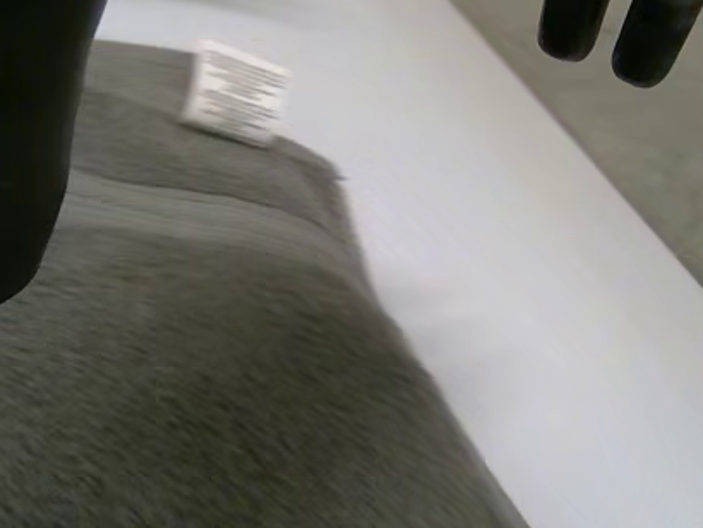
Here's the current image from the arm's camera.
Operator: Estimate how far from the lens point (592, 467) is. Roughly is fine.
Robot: 37cm
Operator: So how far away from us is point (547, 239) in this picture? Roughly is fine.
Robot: 52cm
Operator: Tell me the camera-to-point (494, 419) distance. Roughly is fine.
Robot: 35cm
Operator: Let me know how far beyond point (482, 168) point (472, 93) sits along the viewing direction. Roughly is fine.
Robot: 9cm
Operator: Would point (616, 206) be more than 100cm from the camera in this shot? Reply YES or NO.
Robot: NO
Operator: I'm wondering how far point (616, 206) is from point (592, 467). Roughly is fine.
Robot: 33cm
